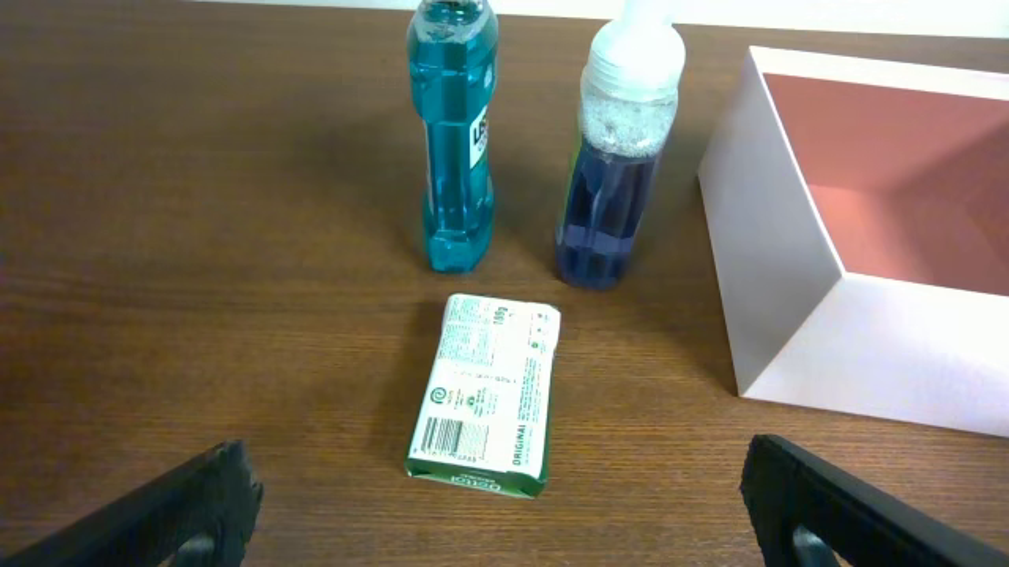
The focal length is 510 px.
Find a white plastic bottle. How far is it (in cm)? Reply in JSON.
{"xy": [632, 71], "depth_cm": 21.2}
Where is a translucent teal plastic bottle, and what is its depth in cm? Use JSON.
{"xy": [453, 25], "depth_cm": 20.3}
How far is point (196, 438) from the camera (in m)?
0.226
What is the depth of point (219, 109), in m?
0.403
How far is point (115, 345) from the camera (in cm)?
25.6
